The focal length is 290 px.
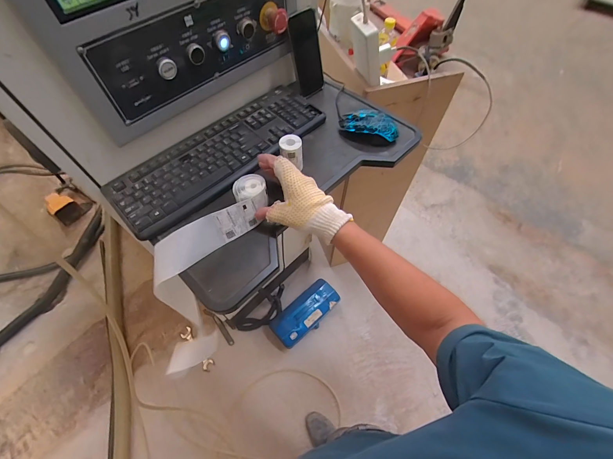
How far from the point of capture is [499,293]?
1.56 m

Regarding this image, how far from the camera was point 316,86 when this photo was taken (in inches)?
26.73

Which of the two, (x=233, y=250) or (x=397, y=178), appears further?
(x=397, y=178)

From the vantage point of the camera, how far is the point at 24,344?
1434 millimetres

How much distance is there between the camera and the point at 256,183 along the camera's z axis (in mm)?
470

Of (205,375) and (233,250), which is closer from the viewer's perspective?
(233,250)

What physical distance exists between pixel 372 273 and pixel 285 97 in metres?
0.42

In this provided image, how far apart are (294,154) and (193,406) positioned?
127.4cm

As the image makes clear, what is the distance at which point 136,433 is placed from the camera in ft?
4.10

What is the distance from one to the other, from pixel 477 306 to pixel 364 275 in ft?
4.67

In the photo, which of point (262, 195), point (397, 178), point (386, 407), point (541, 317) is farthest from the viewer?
point (541, 317)

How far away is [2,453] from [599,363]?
2659 millimetres

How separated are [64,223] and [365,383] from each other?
6.108 feet

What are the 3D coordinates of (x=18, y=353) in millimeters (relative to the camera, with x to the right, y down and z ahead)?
(-1397, 602, 1415)

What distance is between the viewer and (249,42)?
1.743 feet

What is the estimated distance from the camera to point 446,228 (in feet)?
5.83

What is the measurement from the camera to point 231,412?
129.9cm

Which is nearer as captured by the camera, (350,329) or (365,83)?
(365,83)

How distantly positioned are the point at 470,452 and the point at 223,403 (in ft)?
4.41

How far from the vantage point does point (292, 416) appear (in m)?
1.29

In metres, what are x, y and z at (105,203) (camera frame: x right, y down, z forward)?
(-0.367, -0.047, 0.534)

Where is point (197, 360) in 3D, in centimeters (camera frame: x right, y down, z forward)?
(-23.2, 27.9, 62.1)

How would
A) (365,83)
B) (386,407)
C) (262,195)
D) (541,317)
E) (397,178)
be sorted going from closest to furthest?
(262,195), (365,83), (397,178), (386,407), (541,317)
